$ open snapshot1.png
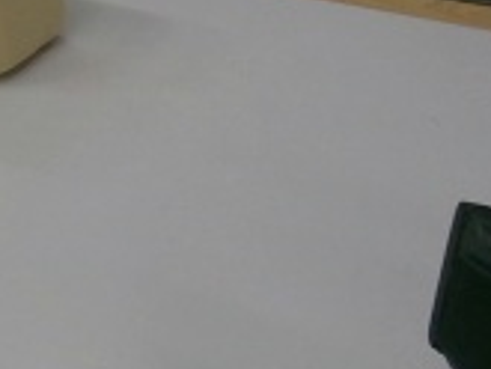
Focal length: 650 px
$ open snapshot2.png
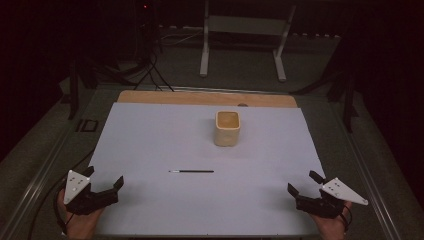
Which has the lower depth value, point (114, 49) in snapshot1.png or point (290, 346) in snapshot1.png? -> point (290, 346) in snapshot1.png
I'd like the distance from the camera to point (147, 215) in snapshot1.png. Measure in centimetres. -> 26
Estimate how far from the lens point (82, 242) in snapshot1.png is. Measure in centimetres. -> 24
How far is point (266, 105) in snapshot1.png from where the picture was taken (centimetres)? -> 34
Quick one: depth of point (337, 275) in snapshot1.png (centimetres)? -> 25
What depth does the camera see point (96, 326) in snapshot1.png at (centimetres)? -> 21
